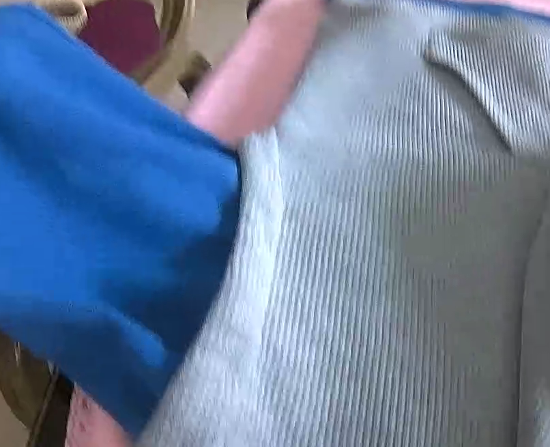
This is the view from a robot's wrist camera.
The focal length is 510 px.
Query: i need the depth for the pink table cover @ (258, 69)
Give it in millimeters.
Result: About 337 millimeters
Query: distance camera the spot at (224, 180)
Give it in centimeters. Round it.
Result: About 22 centimeters
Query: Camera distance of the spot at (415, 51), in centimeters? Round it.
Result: About 33 centimeters
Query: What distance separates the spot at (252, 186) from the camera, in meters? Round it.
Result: About 0.22 meters
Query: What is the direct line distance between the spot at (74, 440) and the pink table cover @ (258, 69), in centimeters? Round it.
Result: About 25 centimeters
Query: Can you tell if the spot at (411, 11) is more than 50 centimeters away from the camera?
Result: Nope
